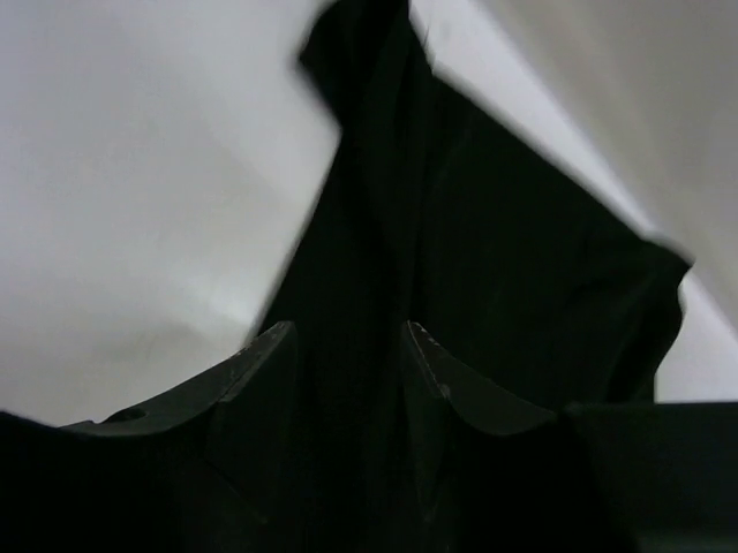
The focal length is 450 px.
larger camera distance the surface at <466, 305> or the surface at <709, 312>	The surface at <709, 312>.
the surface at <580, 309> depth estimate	0.354 meters.
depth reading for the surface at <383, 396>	0.240 meters.
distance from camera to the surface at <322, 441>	0.220 meters.
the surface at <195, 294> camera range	0.197 meters.
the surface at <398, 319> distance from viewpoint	0.251 meters.
